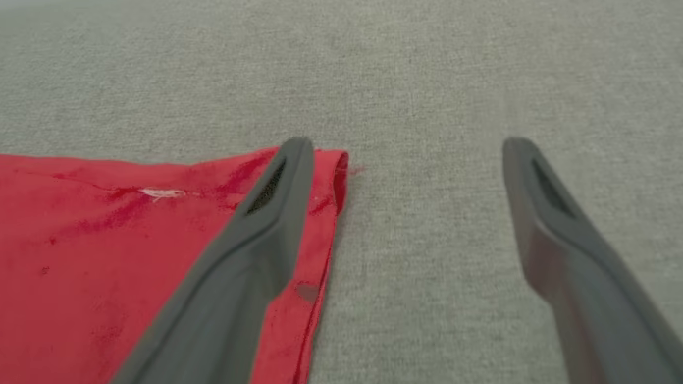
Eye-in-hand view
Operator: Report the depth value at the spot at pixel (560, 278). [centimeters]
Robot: It's about 7.4 cm away.
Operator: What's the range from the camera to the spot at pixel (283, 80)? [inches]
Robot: It's roughly 10.2 in from the lens.
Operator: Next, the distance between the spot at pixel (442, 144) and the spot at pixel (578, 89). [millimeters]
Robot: Estimated: 75 mm.
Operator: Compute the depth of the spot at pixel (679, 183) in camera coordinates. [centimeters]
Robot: Around 17.9 cm.
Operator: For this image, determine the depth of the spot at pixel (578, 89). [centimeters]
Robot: Approximately 21.5 cm.
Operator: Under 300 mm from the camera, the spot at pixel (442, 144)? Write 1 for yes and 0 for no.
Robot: 1
